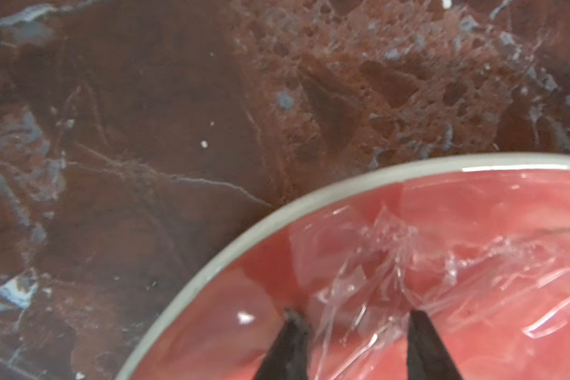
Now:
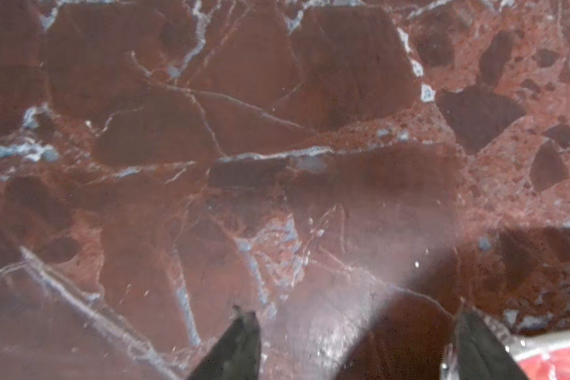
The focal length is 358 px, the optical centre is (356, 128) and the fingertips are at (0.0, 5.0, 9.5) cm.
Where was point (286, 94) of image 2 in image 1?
out of view
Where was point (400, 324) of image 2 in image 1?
[202, 224]
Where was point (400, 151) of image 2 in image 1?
out of view
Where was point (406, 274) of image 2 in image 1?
[193, 159]
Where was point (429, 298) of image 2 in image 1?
[231, 185]
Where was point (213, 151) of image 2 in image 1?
out of view
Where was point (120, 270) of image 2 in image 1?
out of view
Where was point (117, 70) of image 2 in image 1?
out of view
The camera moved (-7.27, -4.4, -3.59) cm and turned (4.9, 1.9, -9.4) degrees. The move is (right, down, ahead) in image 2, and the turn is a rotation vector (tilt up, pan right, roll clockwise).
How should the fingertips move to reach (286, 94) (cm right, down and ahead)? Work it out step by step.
Same point in image 1: out of view, so can't triangulate
Estimated depth ~ 13.3 cm
Right of the camera = (x - centre x) * depth / focal length = (286 - 356) * 13.3 / 358 = -2.6 cm
Down from the camera = (y - centre y) * depth / focal length = (94 - 128) * 13.3 / 358 = -1.3 cm
Offset = (right, down, depth) - fingertips = (-2.6, -1.3, 13.3) - (0.0, 5.0, 9.5) = (-2.6, -6.3, 3.8) cm
Between the fingers? no
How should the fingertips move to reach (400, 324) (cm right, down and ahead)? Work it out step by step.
Same point in image 1: (202, 224)
Lens distortion: small
Without the rotation = (202, 224) rotated by (-4.9, -1.9, 9.4) degrees = (167, 230)
Parallax in x = 167 - 400 = -233 px
Pixels from centre = 167 - 356 = -189 px
Depth = (focal length * move right - pixels from centre * move ahead) / parallax = (358 * (-7.27) - (-189) * (-3.59)) / (-233) = (-2602.66 - 678.51) / (-233) = -3281.17 / (-233) = 14.1 cm
Right of the camera ~ 1.7 cm
Down from the camera ~ 7.2 cm
Offset = (right, down, depth) - fingertips = (1.7, 7.2, 14.1) - (0.0, 5.0, 9.5) = (1.7, 2.2, 4.6) cm
Between the fingers? no
